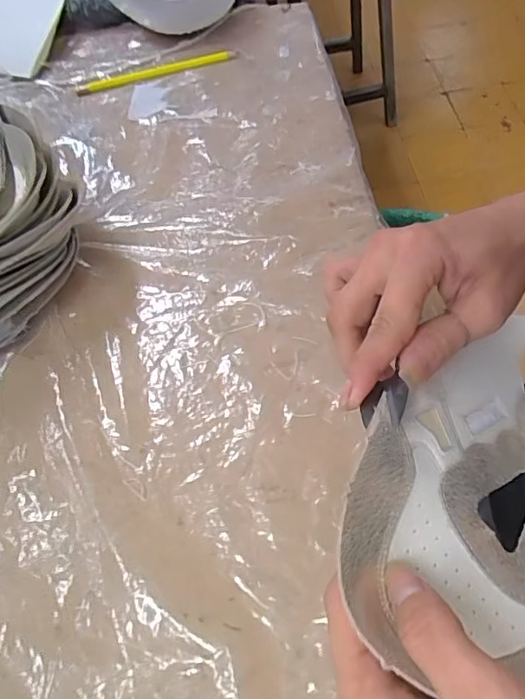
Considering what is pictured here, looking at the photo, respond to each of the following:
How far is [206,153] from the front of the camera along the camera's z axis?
0.487 metres

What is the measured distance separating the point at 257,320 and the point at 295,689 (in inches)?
9.02

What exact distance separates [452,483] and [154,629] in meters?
0.177

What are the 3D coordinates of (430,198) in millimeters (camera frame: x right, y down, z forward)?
(487, -432, 1427)

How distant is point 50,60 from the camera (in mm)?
592

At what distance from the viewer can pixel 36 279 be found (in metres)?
0.394

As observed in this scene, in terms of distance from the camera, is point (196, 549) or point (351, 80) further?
point (351, 80)

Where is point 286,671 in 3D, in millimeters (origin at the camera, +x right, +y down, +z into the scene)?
(14, 167, 266)

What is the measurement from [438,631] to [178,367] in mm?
255

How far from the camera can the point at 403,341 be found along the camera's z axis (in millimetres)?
223

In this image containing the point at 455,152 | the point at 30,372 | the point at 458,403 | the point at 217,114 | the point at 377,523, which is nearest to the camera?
the point at 377,523

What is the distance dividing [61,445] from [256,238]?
205 mm

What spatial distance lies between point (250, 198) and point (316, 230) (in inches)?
2.55

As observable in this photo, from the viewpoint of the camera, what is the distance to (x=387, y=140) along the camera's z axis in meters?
1.574

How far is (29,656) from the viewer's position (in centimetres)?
29.3

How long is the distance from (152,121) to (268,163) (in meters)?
0.137

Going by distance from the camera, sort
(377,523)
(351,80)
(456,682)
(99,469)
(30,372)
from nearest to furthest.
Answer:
(456,682) → (377,523) → (99,469) → (30,372) → (351,80)

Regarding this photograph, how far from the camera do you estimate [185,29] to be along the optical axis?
58.5 cm

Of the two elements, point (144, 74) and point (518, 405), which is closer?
point (518, 405)

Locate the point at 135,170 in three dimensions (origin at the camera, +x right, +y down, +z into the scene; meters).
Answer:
(-0.109, -0.160, 0.486)

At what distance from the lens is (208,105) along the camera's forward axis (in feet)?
1.716

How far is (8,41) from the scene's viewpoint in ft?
2.167
